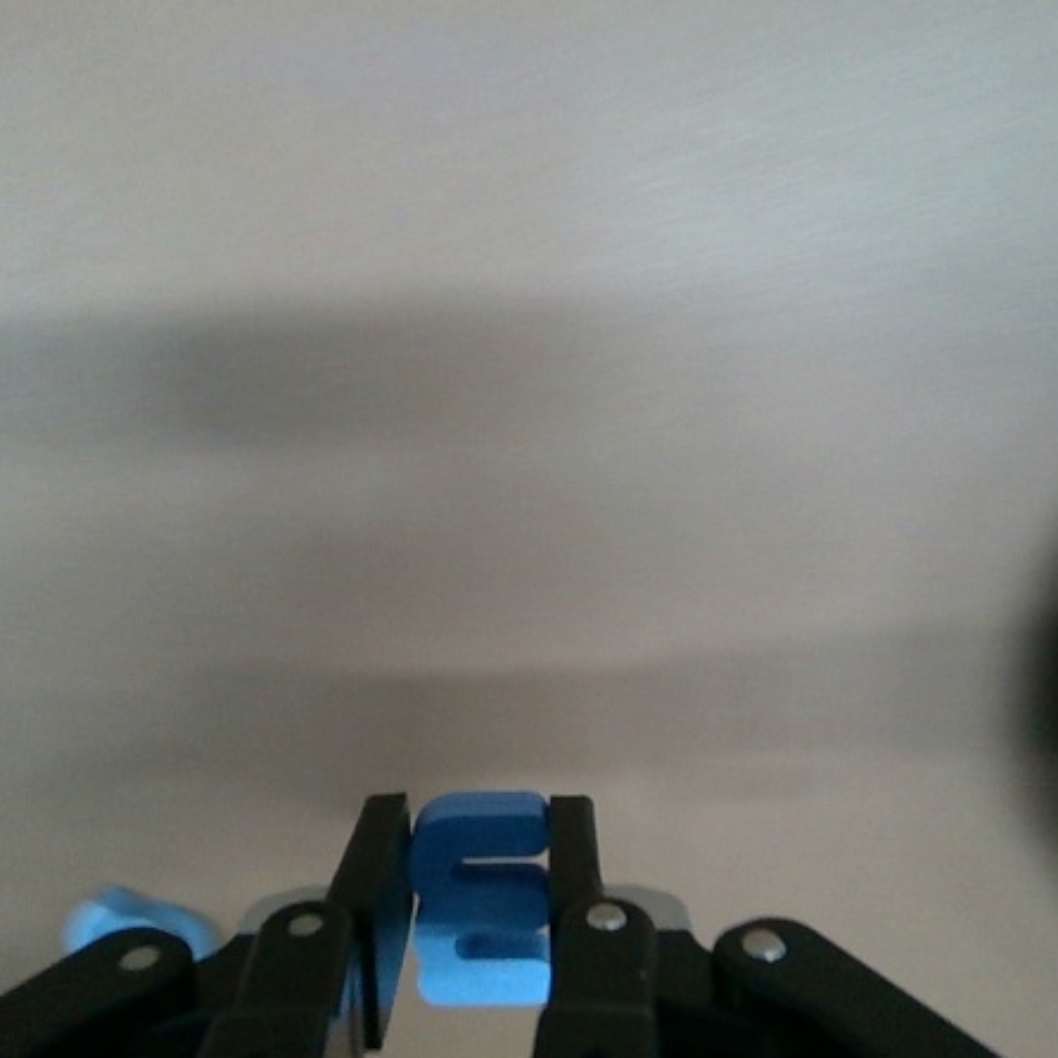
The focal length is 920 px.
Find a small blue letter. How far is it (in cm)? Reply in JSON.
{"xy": [482, 881], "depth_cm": 14.8}
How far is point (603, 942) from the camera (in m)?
0.111
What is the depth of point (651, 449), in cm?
20.9
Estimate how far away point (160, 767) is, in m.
0.231
